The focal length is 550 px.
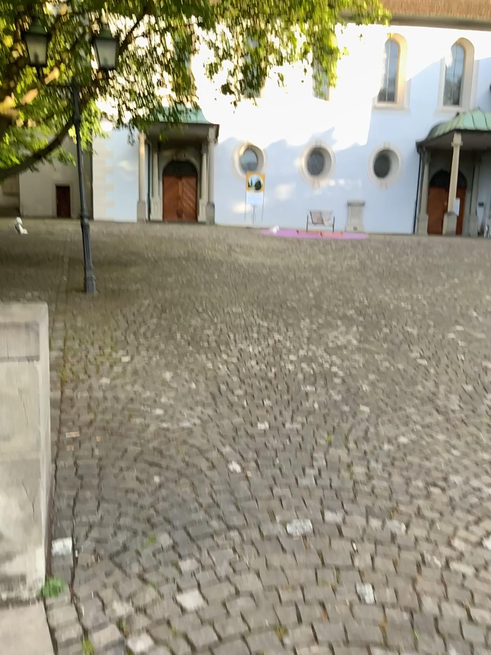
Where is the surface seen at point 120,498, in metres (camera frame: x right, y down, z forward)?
(-0.55, 0.79, 2.41)

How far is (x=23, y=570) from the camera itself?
1.75 meters

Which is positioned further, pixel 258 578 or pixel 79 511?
pixel 79 511

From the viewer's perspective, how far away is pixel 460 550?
2.11 m

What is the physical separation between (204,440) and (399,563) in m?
1.35

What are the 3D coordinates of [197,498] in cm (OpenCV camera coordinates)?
(-21, 80, 244)

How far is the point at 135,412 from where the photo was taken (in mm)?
3477

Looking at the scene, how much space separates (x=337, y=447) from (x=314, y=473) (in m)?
0.36

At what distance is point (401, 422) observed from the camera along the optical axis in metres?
3.42

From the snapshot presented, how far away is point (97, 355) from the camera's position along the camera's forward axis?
15.3 ft

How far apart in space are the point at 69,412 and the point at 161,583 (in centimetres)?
179

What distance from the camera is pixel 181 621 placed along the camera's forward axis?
1.70 m

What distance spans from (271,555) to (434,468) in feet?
3.82

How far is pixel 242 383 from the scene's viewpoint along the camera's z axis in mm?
4105

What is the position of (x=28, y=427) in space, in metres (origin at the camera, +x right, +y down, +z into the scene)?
(-0.70, 0.34, 1.75)

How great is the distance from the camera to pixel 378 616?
1737 mm

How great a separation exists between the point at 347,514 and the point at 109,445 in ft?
4.42

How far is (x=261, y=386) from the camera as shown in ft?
13.3

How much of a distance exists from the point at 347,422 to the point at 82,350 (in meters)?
2.49
